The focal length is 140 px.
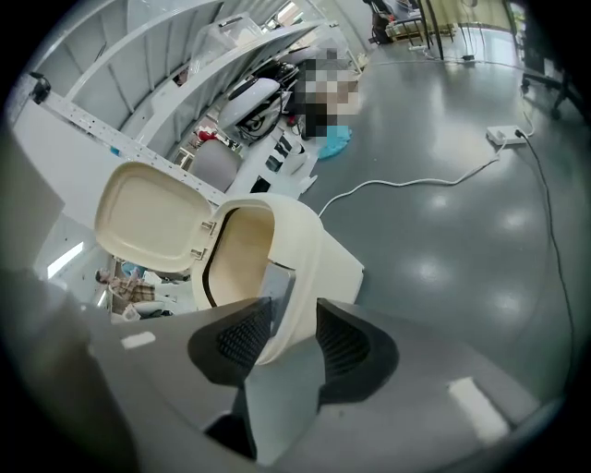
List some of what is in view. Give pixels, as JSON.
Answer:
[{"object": "grey panel", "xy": [275, 282]}, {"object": "power strip", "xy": [503, 136]}]

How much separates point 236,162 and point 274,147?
0.208m

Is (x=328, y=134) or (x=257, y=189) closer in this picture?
(x=257, y=189)

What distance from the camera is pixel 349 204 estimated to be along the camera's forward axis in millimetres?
547

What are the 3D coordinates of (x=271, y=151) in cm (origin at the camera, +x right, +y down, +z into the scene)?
(-11.7, -38.8, 59.4)

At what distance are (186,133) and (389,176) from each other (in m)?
1.254

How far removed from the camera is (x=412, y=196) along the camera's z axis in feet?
1.295

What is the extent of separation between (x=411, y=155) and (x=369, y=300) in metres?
0.588

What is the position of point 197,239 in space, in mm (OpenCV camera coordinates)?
(-221, 14, 274)

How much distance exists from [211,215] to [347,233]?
44.7 cm

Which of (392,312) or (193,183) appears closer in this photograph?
(392,312)

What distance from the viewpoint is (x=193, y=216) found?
10.45 inches

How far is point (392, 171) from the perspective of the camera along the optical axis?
1.538ft

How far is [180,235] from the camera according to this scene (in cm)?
25.2

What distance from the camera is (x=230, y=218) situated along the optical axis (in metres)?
0.296

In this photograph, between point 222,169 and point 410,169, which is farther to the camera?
point 222,169

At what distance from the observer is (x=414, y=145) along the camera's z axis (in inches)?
17.17

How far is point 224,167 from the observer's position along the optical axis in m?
0.593
